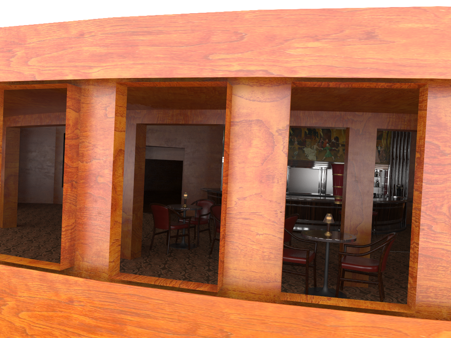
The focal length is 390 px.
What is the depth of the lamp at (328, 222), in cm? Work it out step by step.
Edge pixels: (328, 213), (329, 236)
True size ≈ 26.9 cm
Apparent size = √((329 - 328)² + (236 - 213)²) = 23 px
Distance from the camera = focal length · true size / apparent size = 390 · 26.9 / 23 = 456.1 cm
